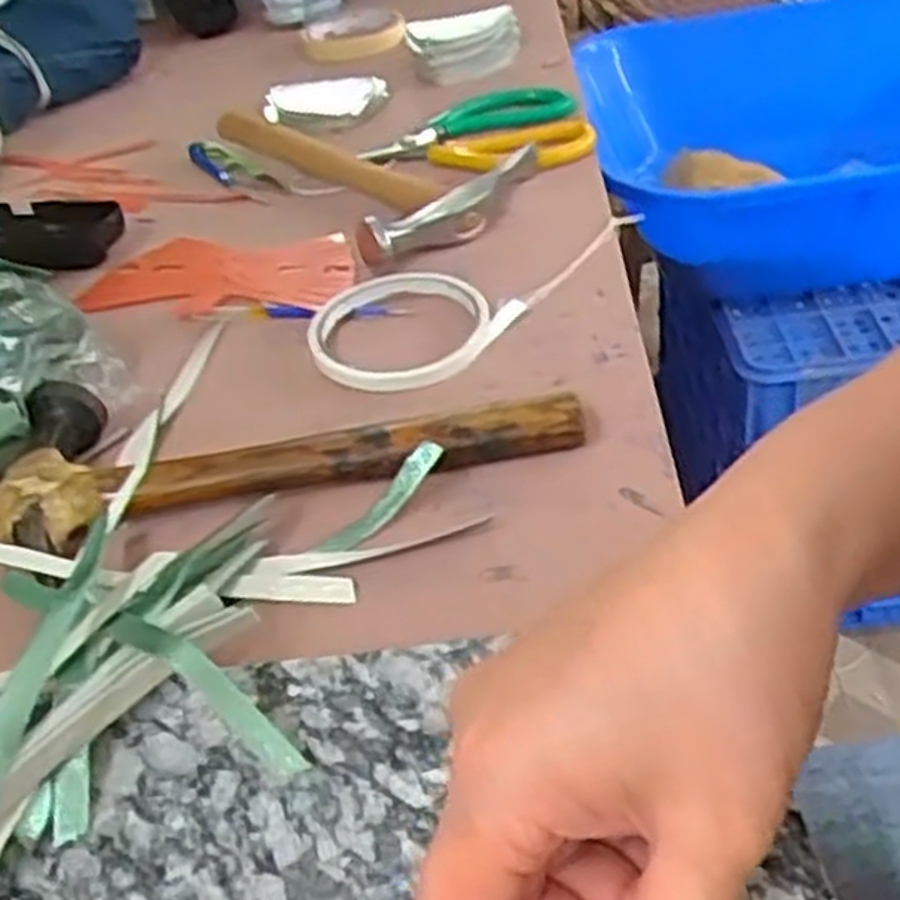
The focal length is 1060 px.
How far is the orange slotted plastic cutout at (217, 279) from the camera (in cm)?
59.6
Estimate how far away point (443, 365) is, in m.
0.509
